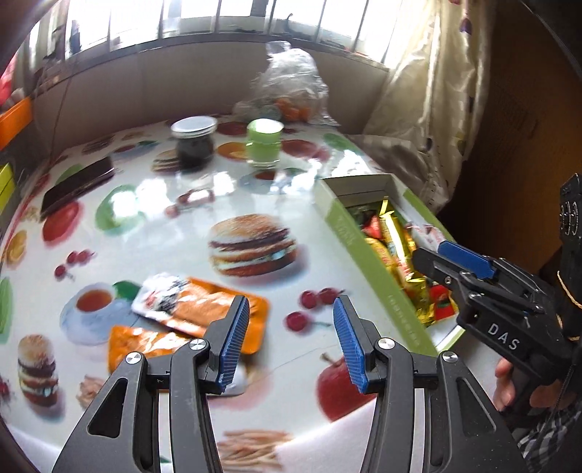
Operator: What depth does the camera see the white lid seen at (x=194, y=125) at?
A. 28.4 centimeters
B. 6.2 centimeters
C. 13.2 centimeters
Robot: A
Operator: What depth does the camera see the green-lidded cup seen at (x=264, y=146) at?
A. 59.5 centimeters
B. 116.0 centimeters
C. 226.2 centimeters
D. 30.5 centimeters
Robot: D
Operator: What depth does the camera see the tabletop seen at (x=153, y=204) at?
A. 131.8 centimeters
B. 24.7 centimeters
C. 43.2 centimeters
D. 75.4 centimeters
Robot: B
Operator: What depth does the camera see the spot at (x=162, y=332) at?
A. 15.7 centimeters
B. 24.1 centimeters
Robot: A
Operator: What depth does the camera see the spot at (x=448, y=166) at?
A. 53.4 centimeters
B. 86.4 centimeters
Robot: A
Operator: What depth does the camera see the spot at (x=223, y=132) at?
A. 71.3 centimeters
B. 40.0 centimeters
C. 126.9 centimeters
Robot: B
